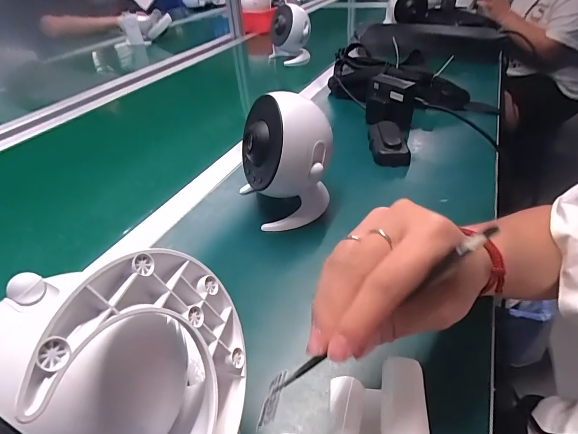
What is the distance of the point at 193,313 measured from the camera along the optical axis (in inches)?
7.70

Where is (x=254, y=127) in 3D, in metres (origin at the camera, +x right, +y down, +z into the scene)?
(-0.037, -0.097, 0.386)

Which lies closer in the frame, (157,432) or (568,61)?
(157,432)

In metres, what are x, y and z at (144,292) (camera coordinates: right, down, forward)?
(-0.075, 0.039, 0.185)

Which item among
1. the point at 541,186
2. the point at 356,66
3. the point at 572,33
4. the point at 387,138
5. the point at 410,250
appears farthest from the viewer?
the point at 541,186

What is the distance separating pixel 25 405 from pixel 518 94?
4.765 ft

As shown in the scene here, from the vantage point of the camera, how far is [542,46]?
1.049m

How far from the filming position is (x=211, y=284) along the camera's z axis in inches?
8.47

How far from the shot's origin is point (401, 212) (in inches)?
7.79

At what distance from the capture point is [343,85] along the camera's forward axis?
2.319 ft

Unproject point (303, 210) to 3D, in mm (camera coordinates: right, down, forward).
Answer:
(18, -8, 425)

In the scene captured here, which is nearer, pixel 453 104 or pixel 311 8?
pixel 453 104

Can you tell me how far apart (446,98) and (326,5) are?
1484 millimetres

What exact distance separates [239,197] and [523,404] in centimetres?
41.2

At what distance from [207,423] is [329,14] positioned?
196.0 cm

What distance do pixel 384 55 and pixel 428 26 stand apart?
14.3 centimetres

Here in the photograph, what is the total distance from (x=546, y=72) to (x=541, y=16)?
0.174m

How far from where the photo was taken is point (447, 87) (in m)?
0.656

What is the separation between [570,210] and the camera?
0.973 feet

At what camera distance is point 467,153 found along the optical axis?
0.530m

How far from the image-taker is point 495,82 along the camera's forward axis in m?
0.788

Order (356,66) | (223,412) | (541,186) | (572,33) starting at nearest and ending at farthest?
(223,412)
(356,66)
(572,33)
(541,186)

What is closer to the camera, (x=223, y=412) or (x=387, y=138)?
(x=223, y=412)
